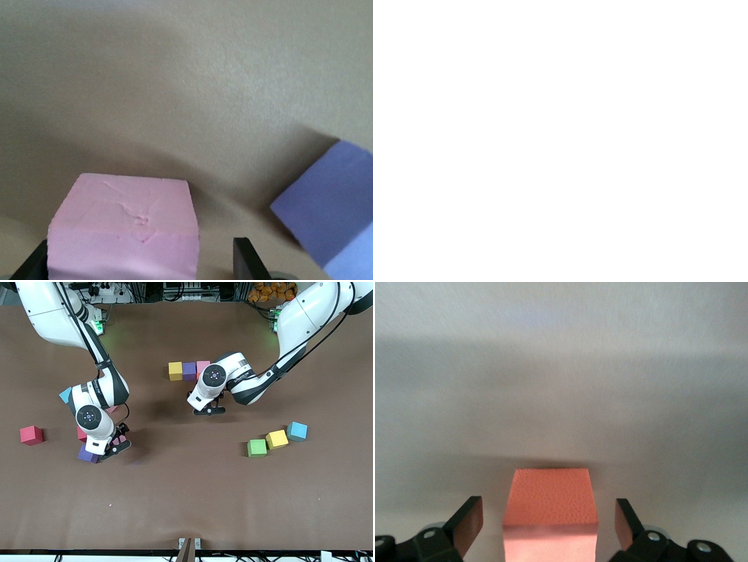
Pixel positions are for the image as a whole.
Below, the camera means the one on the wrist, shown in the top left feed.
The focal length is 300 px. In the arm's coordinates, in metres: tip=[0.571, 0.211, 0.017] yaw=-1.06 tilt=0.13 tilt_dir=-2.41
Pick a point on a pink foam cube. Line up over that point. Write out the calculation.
Pink foam cube: at (122, 245)
Going straight down, the gripper lands at: (146, 241)
Gap right in the picture ~ -0.008 m
Gap up in the picture ~ 0.024 m
Picture right, in the arm's axes = (cos(yaw), sin(yaw)) = (cos(-1.06), sin(-1.06)) = (0.489, -0.872)
Picture up, in the arm's axes = (-sin(yaw), cos(yaw)) = (0.872, 0.489)
Move = gap right * picture right + gap up * picture up = -0.008 * (0.489, -0.872) + 0.024 * (0.872, 0.489) = (0.017, 0.019) m
Target = tip + move = (0.571, 0.211) + (0.017, 0.019) = (0.588, 0.230) m
Distance to move = sqrt(0.017**2 + 0.019**2) = 0.025 m
Lined up already (within 0.02 m)? 0.025 >= 0.02, so no
